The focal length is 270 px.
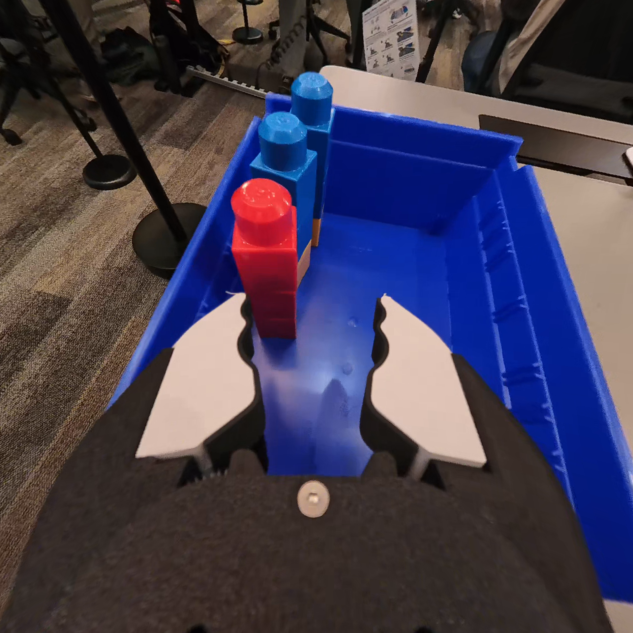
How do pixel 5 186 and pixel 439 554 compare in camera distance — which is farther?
pixel 5 186

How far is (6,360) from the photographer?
0.922 metres

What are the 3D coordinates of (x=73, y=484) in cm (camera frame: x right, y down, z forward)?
(-4.9, 3.4, 5.4)

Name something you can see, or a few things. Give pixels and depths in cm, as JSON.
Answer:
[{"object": "deep blue plastic bin", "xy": [479, 239], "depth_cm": 23.3}, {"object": "red mega-block tower", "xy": [265, 260], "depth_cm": 13.5}]

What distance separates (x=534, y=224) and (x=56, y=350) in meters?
1.337

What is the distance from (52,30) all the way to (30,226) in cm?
132.3

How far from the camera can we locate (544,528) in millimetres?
50

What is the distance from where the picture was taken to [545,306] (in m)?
0.160

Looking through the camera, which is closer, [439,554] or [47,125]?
[439,554]

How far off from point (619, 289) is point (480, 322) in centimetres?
21.4

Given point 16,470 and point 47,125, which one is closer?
point 16,470

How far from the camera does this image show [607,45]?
0.774m

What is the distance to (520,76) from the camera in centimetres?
87.9

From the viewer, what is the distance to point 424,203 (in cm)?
27.2

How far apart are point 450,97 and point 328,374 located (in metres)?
0.521

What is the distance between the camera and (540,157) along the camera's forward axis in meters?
0.387

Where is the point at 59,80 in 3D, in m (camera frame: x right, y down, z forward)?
(-1.568, -1.438, 1.618)

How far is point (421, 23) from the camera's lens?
2.512m
